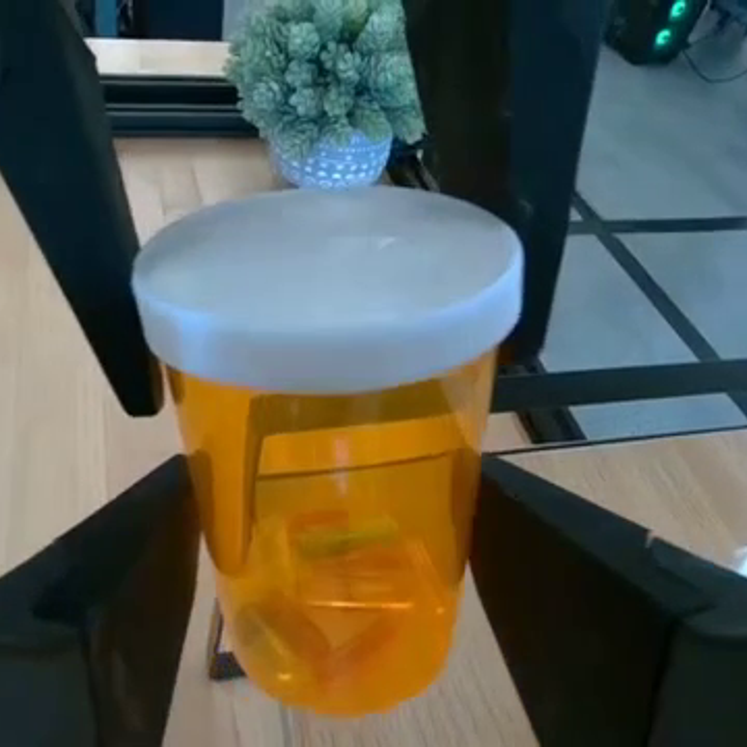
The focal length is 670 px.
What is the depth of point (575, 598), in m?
0.077
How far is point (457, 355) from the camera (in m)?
0.076
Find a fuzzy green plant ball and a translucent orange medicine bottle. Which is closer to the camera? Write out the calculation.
Fuzzy green plant ball: pixel (320, 75), depth ≈ 45.4 cm
Translucent orange medicine bottle: pixel (330, 299), depth ≈ 7.5 cm
Depths: 7.5 < 45.4
Closer: translucent orange medicine bottle
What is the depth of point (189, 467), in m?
0.092
